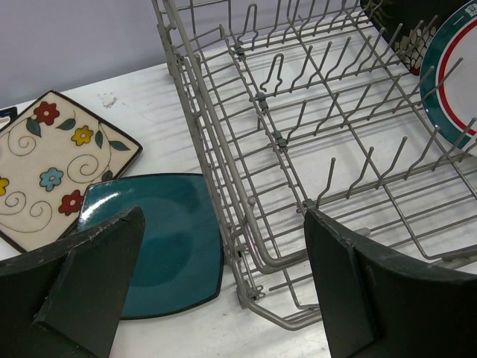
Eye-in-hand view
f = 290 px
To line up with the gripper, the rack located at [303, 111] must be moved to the left in this image.
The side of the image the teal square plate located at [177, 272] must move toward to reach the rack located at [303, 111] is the right.
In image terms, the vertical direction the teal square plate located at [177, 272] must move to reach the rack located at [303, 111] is up.
